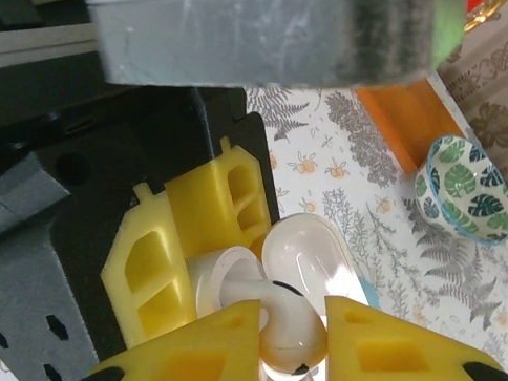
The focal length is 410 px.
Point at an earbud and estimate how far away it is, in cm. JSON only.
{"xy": [293, 339], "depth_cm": 8.4}
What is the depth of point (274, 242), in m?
0.106
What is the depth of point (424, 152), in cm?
47.0
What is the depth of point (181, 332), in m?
0.075
